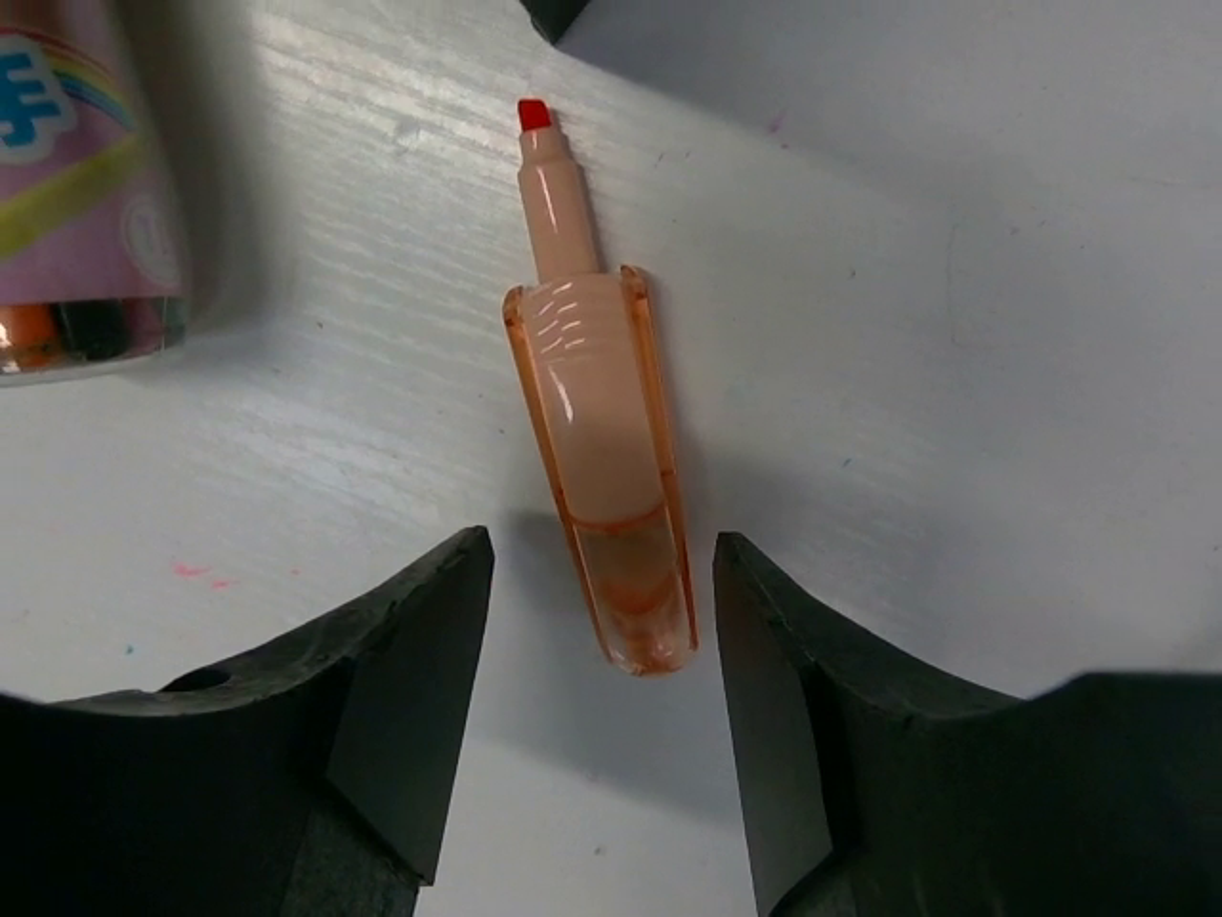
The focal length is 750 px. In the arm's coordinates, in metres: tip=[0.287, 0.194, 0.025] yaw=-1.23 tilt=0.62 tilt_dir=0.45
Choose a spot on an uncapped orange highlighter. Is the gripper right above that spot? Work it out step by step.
Uncapped orange highlighter: pixel (596, 480)
Where the gripper would land: (598, 549)
Offset right in the image ≈ 0.000 m
Offset up in the image ≈ 0.015 m
Image right, in the arm's axes = (cos(yaw), sin(yaw)) = (cos(-1.23), sin(-1.23)) = (0.334, -0.942)
Image up, in the arm's axes = (-sin(yaw), cos(yaw)) = (0.942, 0.334)
Move = offset right × image right + offset up × image up = 0.000 × (0.334, -0.942) + 0.015 × (0.942, 0.334) = (0.014, 0.005) m
Target = tip + move = (0.287, 0.194) + (0.014, 0.005) = (0.301, 0.199) m
Distance to move = √(0.014² + 0.005²) = 0.015 m
Lined up (within 0.02 m)? 0.015 < 0.02, so yes
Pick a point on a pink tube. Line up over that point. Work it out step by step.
Pink tube: pixel (77, 172)
Where the gripper would land: (598, 549)
Offset right in the image ≈ -0.076 m
Offset up in the image ≈ 0.068 m
Image right, in the arm's axes = (cos(yaw), sin(yaw)) = (cos(-1.23), sin(-1.23)) = (0.334, -0.942)
Image up, in the arm's axes = (-sin(yaw), cos(yaw)) = (0.942, 0.334)
Move = offset right × image right + offset up × image up = -0.076 × (0.334, -0.942) + 0.068 × (0.942, 0.334) = (0.039, 0.094) m
Target = tip + move = (0.287, 0.194) + (0.039, 0.094) = (0.326, 0.288) m
Distance to move = √(0.039² + 0.094²) = 0.102 m
Lined up before the move (within 0.02 m)? 0.102 ≥ 0.02, so no
